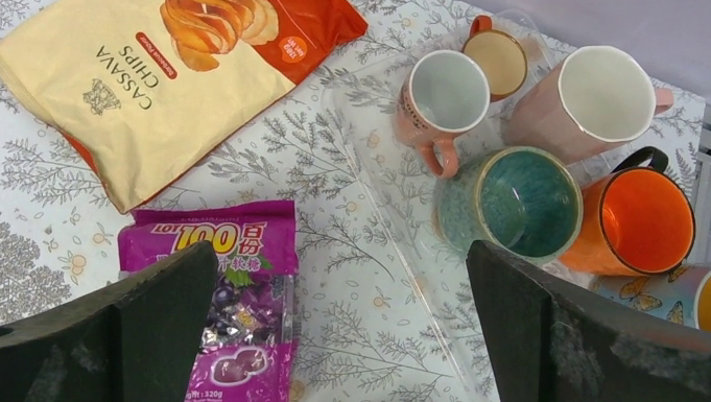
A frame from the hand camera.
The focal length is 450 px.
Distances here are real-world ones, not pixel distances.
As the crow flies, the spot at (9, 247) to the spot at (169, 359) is 352 millimetres.
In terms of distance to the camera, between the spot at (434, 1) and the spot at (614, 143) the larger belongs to the spot at (434, 1).
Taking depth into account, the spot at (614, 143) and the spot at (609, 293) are 146 millimetres apart.
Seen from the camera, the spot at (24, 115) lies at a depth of 386 millimetres.
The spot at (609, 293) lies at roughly 413 millimetres from the camera.
